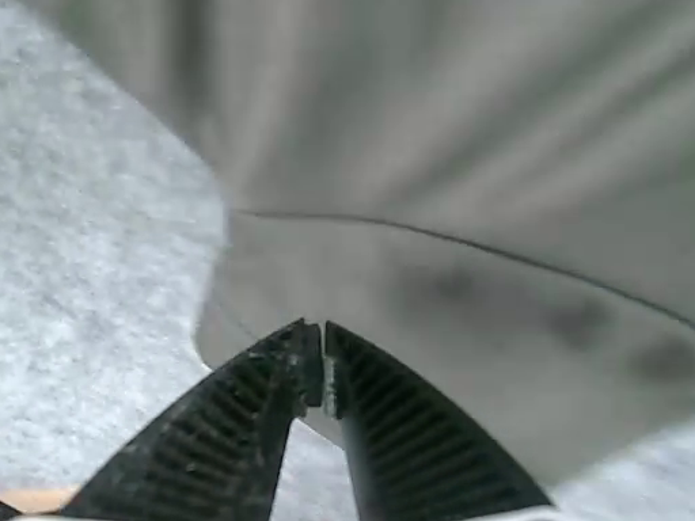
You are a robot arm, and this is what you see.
Can you tell how much farther the camera is from pixel (122, 376) than from pixel (21, 105)? Use mm. Return JSON.

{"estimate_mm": 40}

closest to cam between pixel (140, 225) and pixel (331, 353)? Return JSON.

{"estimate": "pixel (331, 353)"}

Looking at this photo, what's the depth of pixel (107, 303)? Use mm. Return JSON.

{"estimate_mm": 164}

How far is pixel (281, 109) from me, looking through this camera? Use mm. Return JSON.

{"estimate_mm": 133}

dist pixel (107, 303) to pixel (140, 225)? Use mm. Return JSON.

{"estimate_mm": 27}

Estimate the camera's range to pixel (182, 130). Use mm. Return JSON.

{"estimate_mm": 137}

dist pixel (122, 376) to pixel (331, 353)? Use mm. Return JSON.

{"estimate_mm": 80}

Can you measure pixel (21, 105) to pixel (182, 130)? Use mm. Return JSON.

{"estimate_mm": 36}

